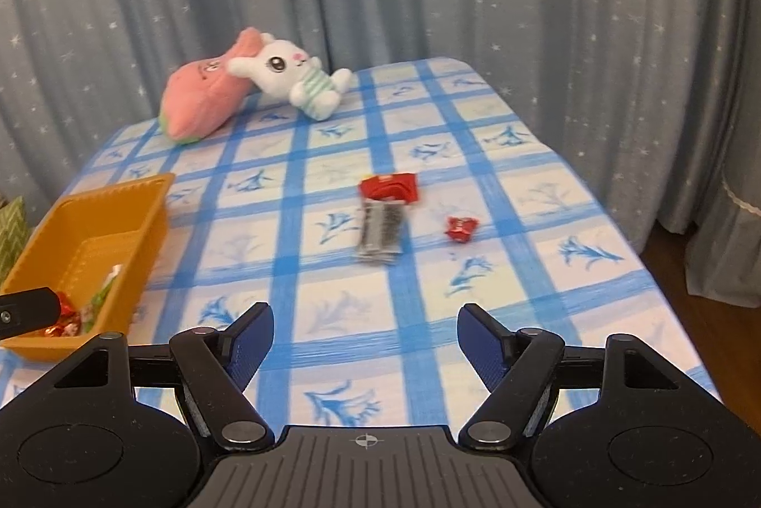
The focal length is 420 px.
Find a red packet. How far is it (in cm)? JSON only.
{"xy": [389, 186], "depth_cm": 45.7}
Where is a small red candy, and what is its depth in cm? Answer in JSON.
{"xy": [460, 228], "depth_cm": 39.3}
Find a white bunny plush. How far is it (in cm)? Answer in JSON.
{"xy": [294, 74], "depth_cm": 62.0}
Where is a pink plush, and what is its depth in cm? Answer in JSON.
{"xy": [201, 91], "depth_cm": 63.5}
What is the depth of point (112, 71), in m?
0.823
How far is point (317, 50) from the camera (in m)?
0.851
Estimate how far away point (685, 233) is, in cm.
125.0
